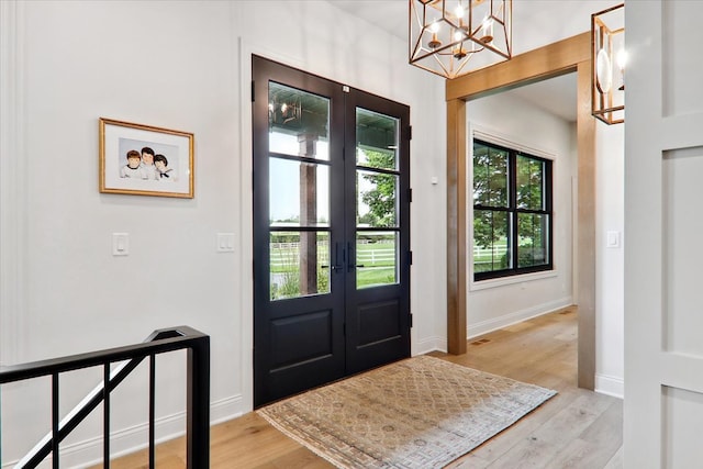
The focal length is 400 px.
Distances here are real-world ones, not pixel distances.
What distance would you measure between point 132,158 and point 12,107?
0.55 metres

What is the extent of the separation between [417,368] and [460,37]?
8.52 feet

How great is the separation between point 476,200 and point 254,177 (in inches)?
125

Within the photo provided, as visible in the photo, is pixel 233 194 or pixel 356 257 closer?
pixel 233 194

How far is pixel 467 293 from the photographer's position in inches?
177

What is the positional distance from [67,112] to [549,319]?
5.65 metres

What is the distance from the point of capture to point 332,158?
3.21m

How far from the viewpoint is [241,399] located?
8.76 ft

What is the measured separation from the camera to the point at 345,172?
10.8 feet

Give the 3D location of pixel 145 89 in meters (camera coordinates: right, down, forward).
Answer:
(-1.19, -0.84, 2.30)

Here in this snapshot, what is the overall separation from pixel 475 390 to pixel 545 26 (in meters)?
2.96

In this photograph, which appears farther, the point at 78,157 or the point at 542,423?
the point at 542,423

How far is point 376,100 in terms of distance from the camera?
139 inches

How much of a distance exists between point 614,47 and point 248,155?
2553mm

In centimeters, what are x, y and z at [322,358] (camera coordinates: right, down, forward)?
(-23, 97, 313)

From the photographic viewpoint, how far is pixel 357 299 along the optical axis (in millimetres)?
3396

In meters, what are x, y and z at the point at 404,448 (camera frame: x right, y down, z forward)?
(0.29, 1.17, 2.18)

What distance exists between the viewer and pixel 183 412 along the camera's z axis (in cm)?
245

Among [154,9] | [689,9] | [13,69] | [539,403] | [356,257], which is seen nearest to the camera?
[689,9]

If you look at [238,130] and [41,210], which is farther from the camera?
[238,130]

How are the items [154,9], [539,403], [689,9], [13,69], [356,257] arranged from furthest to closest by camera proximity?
[356,257], [539,403], [154,9], [13,69], [689,9]

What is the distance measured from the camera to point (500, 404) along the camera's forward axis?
2.74 meters

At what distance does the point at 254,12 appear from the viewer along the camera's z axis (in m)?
2.75
